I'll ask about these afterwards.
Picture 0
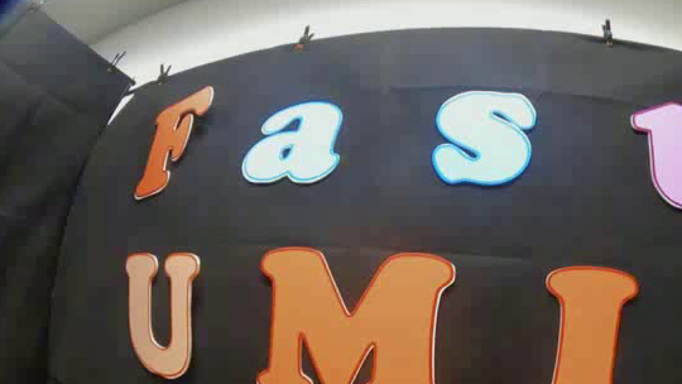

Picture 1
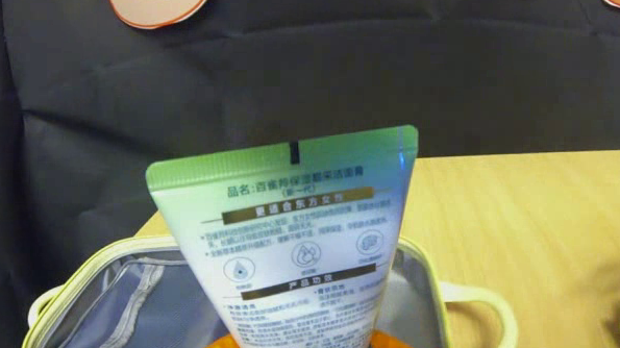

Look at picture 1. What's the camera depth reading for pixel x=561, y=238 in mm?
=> 369 millimeters.
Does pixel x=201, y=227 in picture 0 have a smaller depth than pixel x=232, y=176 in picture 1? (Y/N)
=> N.
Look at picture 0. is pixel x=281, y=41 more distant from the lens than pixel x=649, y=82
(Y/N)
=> Y.
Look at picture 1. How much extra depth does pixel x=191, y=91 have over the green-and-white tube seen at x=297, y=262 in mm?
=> 576 millimeters.
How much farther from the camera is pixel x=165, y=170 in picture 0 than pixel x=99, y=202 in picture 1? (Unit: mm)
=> 176 millimeters.
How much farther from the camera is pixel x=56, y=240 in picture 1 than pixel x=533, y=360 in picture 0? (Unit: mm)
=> 193 millimeters.
